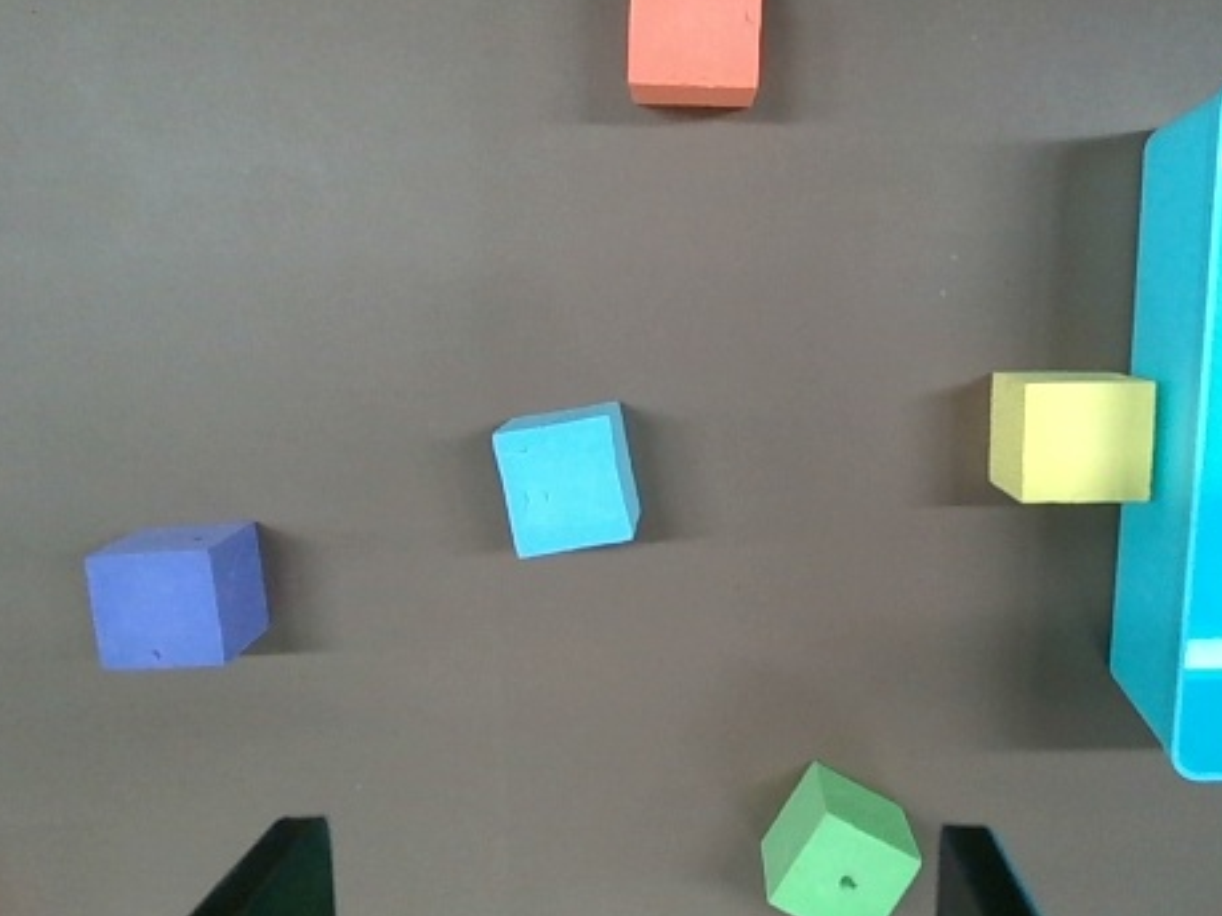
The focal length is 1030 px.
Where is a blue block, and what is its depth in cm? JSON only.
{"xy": [177, 589], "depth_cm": 50.1}
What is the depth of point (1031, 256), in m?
0.538
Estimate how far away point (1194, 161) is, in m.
0.462
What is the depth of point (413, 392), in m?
0.545
